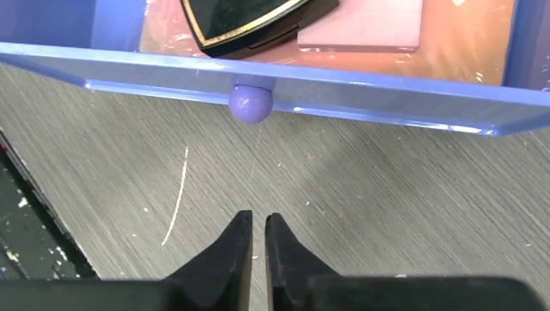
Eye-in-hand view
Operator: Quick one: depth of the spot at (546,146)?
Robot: About 24.5 cm.
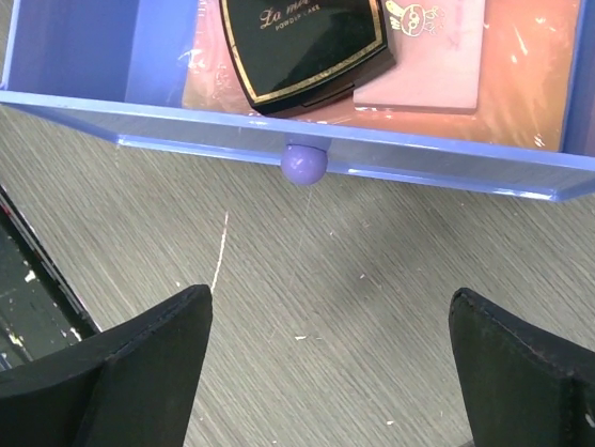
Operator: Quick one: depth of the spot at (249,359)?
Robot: About 31.1 cm.
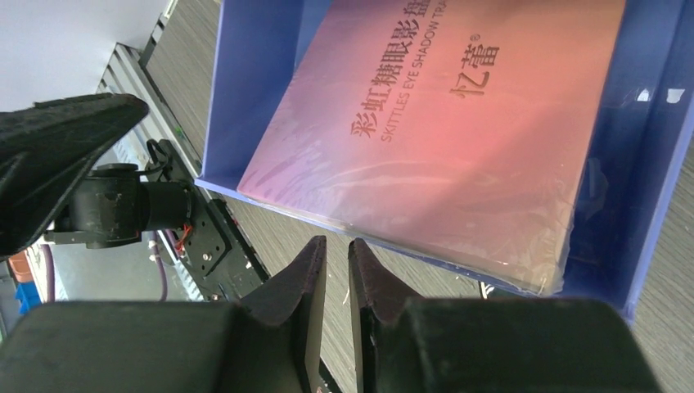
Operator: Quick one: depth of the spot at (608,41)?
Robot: About 13.3 cm.
